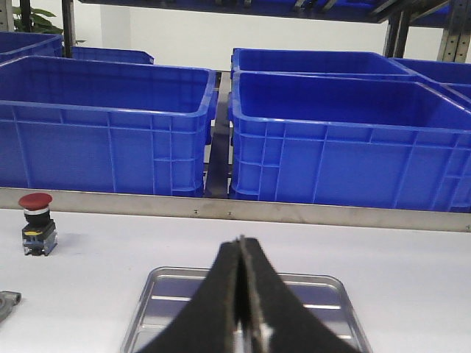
Operator: How much approach distance remains between the fingertips and the tray at (171, 287)?
Robot: 0.251 m.
Operator: Before approaching the tray at (171, 287), how far must I move horizontally and vertically to be lined up?
Robot: Left 0.076 m; down 0.208 m.
